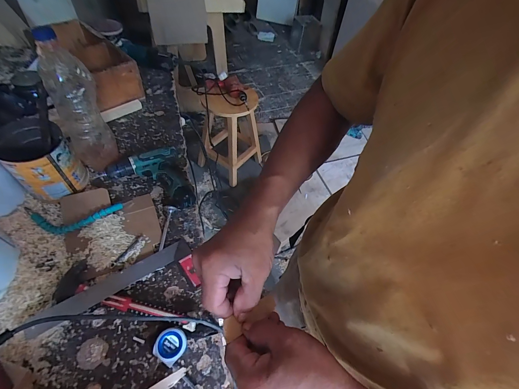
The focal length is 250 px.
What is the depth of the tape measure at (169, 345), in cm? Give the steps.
Edge pixels: (183, 331), (158, 359)
Real size across the view ~ 6.8 cm
Apparent size = sqrt((183 - 158)**2 + (359 - 331)**2) = 38 px
Depth = focal length * real size / apparent size = 250 * 6.8 / 38 = 44.7 cm
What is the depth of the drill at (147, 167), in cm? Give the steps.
Edge pixels: (111, 163), (194, 204)
Real size across the view ~ 23.4 cm
Apparent size = sqrt((194 - 111)**2 + (204 - 163)**2) = 93 px
Depth = focal length * real size / apparent size = 250 * 23.4 / 93 = 62.9 cm
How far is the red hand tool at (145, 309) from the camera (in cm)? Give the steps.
Edge pixels: (101, 301), (185, 319)
Real size across the view ~ 16.8 cm
Apparent size = sqrt((185 - 101)**2 + (319 - 301)**2) = 86 px
Depth = focal length * real size / apparent size = 250 * 16.8 / 86 = 48.8 cm
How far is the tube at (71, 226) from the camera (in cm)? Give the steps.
Edge pixels: (29, 214), (123, 207)
Real size across the view ~ 21.4 cm
Apparent size = sqrt((123 - 29)**2 + (214 - 207)**2) = 94 px
Depth = focal length * real size / apparent size = 250 * 21.4 / 94 = 56.9 cm
